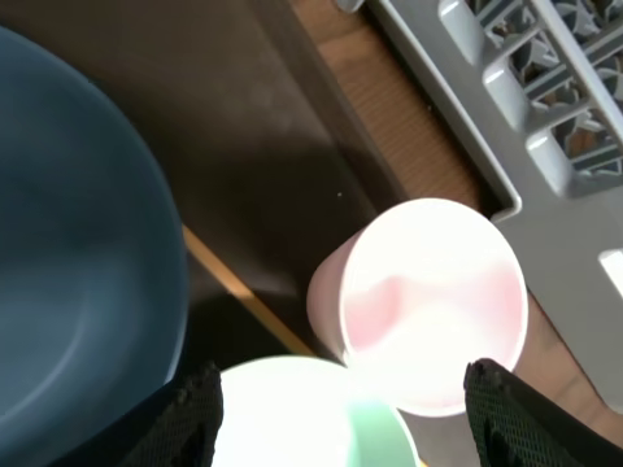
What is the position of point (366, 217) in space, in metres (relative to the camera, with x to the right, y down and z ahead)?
(0.031, -0.009, 0.234)

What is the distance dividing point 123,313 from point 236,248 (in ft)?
0.190

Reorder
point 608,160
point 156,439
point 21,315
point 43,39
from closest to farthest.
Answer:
point 156,439, point 21,315, point 43,39, point 608,160

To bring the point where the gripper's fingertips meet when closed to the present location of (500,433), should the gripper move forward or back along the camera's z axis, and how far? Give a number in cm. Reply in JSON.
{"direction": "back", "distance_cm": 1.9}

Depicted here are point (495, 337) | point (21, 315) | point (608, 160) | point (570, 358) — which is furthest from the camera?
point (570, 358)

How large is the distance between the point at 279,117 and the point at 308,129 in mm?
17

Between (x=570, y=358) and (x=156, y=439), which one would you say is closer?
(x=156, y=439)

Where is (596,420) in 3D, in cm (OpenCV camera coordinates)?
(18.5, 12.2, 26.0)

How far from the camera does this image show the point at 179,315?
0.506ft

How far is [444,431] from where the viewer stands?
230 mm

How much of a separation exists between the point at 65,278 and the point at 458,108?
207 millimetres

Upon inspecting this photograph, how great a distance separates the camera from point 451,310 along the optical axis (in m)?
0.183

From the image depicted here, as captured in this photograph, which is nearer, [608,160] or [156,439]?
[156,439]

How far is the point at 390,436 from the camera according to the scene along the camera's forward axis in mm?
184

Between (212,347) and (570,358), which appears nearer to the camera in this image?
(212,347)

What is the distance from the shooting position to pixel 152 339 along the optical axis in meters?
0.165

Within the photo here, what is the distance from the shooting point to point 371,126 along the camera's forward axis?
246 millimetres

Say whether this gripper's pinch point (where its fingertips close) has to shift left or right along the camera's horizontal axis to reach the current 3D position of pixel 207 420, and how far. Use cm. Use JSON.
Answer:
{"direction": "left", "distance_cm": 2.7}

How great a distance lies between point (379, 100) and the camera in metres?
0.249

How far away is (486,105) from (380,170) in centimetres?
6.5

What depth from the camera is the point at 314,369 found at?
183mm

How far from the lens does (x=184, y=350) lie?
7.88 inches

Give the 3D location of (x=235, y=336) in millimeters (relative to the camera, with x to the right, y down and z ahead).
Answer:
(-36, 50, 206)

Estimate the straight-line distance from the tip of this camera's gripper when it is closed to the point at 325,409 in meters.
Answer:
0.127

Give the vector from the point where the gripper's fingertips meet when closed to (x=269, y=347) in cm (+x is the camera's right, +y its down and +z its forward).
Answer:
(-2.6, 2.2, 11.4)

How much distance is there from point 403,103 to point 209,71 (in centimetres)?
11.3

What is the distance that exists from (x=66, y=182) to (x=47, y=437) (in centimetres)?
10.4
